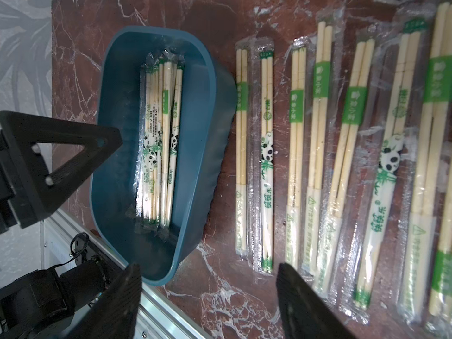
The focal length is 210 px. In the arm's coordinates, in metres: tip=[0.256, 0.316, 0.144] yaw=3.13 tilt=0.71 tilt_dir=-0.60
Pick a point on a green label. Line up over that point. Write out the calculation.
Green label: pixel (442, 65)
Going straight down, the gripper lands at: (289, 197)
Gap right in the image ~ 0.092 m
Gap up in the image ~ 0.098 m
Image right, in the arm's axes = (cos(yaw), sin(yaw)) = (cos(3.13), sin(3.13)) = (-1.000, 0.012)
Image up, in the arm's axes = (-sin(yaw), cos(yaw)) = (-0.012, -1.000)
Move = gap right * image right + gap up * image up = 0.092 * (-1.000, 0.012) + 0.098 * (-0.012, -1.000) = (-0.093, -0.097) m
Target = tip + move = (0.256, 0.316) + (-0.093, -0.097) = (0.163, 0.219) m
Distance to move = sqrt((-0.093)**2 + (-0.097)**2) = 0.134 m
Lined up before the move (within 0.02 m)? 0.134 >= 0.02, so no
